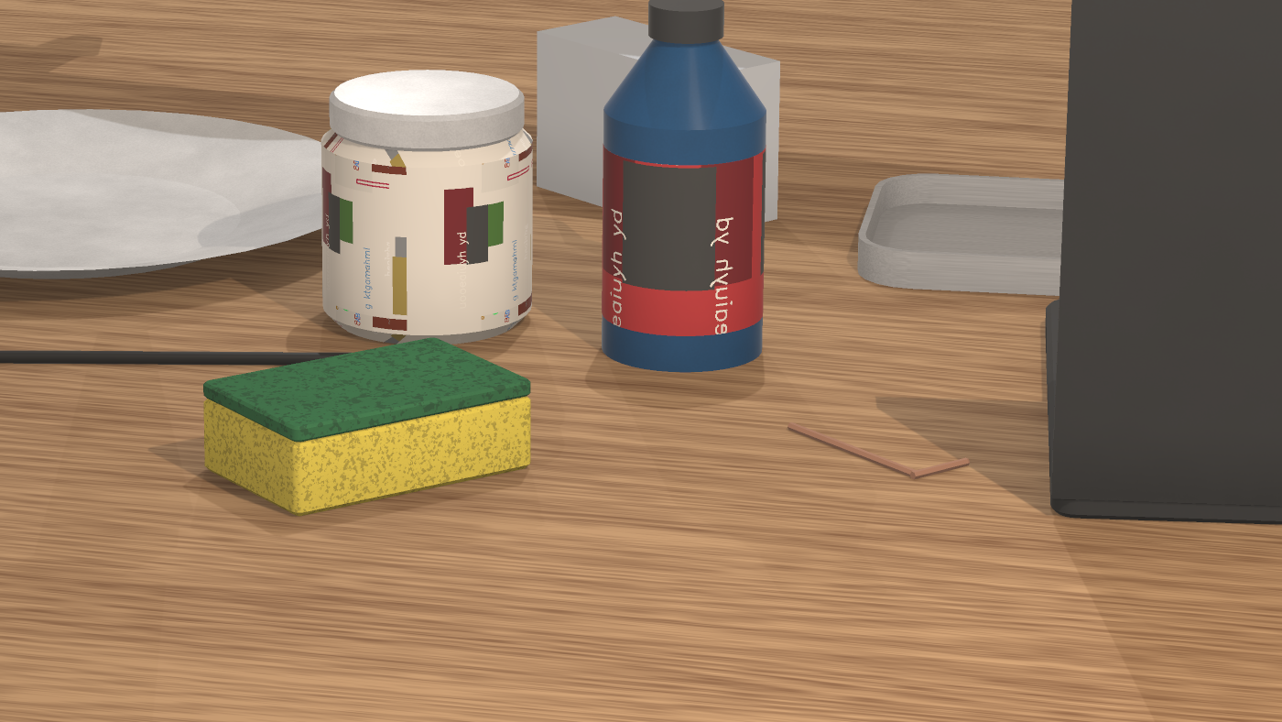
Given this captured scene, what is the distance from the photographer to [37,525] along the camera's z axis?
182.0cm

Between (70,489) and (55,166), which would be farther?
(55,166)

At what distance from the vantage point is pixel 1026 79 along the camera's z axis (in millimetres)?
2465

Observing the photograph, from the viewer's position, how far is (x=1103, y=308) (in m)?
1.792

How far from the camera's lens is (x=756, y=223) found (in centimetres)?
200.3

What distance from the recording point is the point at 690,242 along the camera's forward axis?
1987 millimetres

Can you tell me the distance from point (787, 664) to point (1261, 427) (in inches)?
8.87

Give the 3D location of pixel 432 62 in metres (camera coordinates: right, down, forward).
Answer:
(-0.103, -0.147, 2.484)

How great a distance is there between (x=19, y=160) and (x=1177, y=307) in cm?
67.6

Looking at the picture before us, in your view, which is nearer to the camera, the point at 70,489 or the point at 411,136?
the point at 70,489

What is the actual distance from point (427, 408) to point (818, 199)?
43.9cm

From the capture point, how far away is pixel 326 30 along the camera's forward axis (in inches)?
100.23

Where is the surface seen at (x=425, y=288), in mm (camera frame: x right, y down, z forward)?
(-86, -29, 2021)

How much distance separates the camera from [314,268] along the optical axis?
213.9 centimetres

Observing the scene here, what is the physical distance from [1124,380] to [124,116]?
2.155 feet

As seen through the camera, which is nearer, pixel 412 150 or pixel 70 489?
pixel 70 489

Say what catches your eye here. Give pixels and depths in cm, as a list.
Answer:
- sponge (366,425): 183.7 cm
- jar (427,207): 201.1 cm

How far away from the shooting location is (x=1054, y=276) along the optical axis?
2.108 meters
